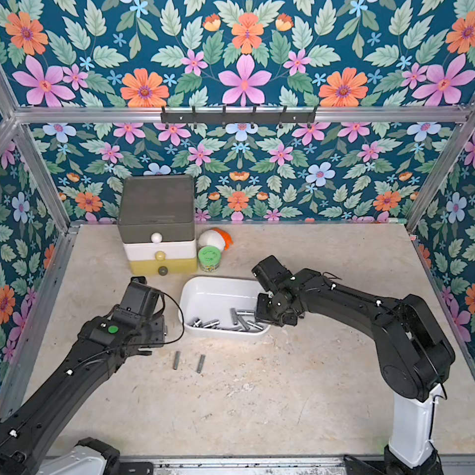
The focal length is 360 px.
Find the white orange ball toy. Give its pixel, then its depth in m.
(216, 237), 1.121 m
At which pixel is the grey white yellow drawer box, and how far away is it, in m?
(157, 221), 0.942 m
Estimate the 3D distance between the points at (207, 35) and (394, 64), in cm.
44.9
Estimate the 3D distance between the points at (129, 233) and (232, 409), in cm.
51.1
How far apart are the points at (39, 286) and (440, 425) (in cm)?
114.8
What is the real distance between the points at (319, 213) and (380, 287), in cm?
32.0
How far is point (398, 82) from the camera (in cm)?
90.2
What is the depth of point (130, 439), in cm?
81.5
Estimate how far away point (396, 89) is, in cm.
91.6
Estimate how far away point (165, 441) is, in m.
0.809
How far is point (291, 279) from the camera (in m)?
0.724
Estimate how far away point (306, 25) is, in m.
0.800
